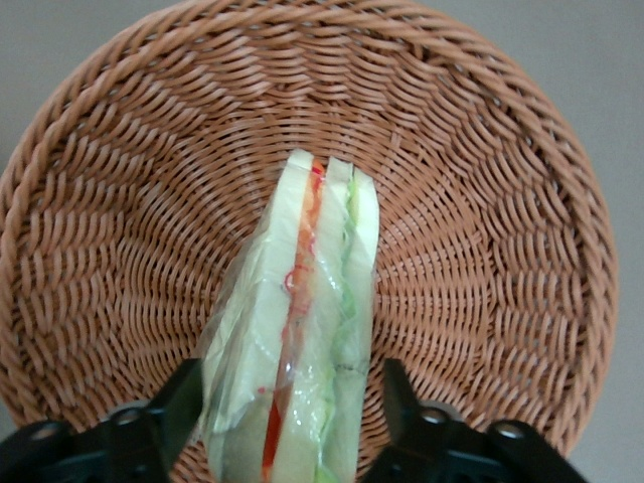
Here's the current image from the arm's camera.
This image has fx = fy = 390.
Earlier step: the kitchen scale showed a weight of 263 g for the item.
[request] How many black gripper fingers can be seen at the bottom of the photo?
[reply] Two black gripper fingers can be seen.
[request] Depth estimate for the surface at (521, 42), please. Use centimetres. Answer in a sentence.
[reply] The range from the camera to the surface at (521, 42) is 21.3 centimetres.
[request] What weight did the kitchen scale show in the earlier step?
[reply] 263 g
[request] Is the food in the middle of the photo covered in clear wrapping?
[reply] Yes, it is covered in clear wrapping.
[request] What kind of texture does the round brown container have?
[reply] It has a woven, wicker-like texture.
